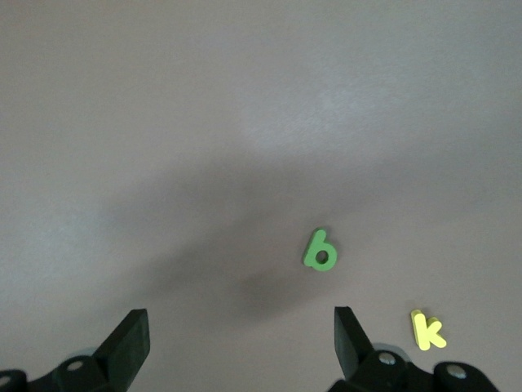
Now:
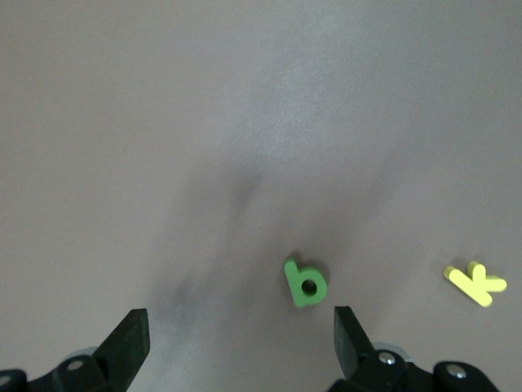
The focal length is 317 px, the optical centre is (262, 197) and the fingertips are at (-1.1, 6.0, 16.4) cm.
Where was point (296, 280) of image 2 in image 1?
[316, 245]
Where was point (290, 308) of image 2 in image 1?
[298, 261]
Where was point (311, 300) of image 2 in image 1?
[318, 266]
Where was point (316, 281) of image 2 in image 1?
[329, 255]
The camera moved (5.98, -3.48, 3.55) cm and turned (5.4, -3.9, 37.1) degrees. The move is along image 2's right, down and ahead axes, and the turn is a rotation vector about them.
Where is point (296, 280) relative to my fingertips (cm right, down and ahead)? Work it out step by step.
Match in image 1: (316, 245)
Lens distortion: small
With the camera's turn undone = (316, 245) rotated by (-5.4, 3.9, -37.1) degrees = (366, 224)
Parallax in x = 366 - 296 = 70 px
Pixels from centre = 366 - 262 = 104 px
Depth = (focal length * move right - pixels from centre * move ahead) / parallax = (317 * 5.98 - 104 * 3.55) / 70 = (1895.66 - 369.2) / 70 = 1526.46 / 70 = 21.8 cm
Right of the camera = (x - centre x) * depth / focal length = (296 - 262) * 21.8 / 317 = 2.3 cm
Down from the camera = (y - centre y) * depth / focal length = (280 - 197) * 21.8 / 317 = 5.7 cm
Offset = (right, down, depth) - fingertips = (2.3, 5.7, 21.8) - (-1.1, 6.0, 16.4) = (3.4, -0.3, 5.4) cm
Between the fingers? no
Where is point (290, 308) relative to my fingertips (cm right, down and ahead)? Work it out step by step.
Match in image 1: (298, 261)
Lens distortion: small
With the camera's turn undone = (298, 261) rotated by (-5.4, 3.9, -37.1) degrees = (362, 249)
Parallax in x = 362 - 290 = 72 px
Pixels from centre = 362 - 262 = 100 px
Depth = (focal length * move right - pixels from centre * move ahead) / parallax = (317 * 5.98 - 100 * 3.55) / 72 = (1895.66 - 355) / 72 = 1540.66 / 72 = 21.4 cm
Right of the camera = (x - centre x) * depth / focal length = (290 - 262) * 21.4 / 317 = 1.9 cm
Down from the camera = (y - centre y) * depth / focal length = (308 - 197) * 21.4 / 317 = 7.5 cm
Offset = (right, down, depth) - fingertips = (1.9, 7.5, 21.4) - (-1.1, 6.0, 16.4) = (3.0, 1.5, 5.0) cm
Between the fingers? no
